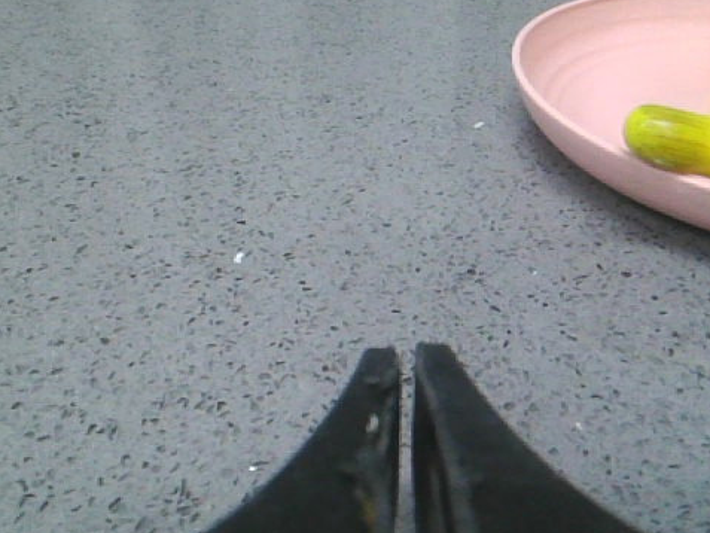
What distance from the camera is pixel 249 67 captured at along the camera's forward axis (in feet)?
1.070

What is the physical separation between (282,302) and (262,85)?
14.2 cm

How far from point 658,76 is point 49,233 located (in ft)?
0.807

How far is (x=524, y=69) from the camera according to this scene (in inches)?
10.64

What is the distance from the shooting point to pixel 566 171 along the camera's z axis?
253mm

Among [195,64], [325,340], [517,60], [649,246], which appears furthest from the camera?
[195,64]

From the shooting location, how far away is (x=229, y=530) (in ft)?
0.215

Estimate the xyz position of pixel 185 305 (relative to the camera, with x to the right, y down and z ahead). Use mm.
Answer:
(-45, 10, 201)

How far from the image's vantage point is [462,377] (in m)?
0.100

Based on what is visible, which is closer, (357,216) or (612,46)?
(357,216)

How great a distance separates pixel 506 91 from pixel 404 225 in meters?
0.111

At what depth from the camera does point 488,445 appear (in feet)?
0.266

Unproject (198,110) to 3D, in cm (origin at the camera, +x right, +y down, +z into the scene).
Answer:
(-6.2, -6.2, 29.3)

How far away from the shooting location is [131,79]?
12.45 inches

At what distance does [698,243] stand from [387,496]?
178 millimetres

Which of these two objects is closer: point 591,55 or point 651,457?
point 651,457

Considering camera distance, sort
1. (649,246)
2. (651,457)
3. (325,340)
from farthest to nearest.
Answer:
(649,246), (325,340), (651,457)

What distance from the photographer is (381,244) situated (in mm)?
221

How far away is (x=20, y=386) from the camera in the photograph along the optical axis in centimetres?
18.0

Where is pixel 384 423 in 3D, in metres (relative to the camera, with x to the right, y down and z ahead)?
(0.004, 0.018, 0.088)

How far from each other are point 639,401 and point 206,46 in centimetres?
26.0

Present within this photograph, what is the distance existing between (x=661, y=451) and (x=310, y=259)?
0.107m
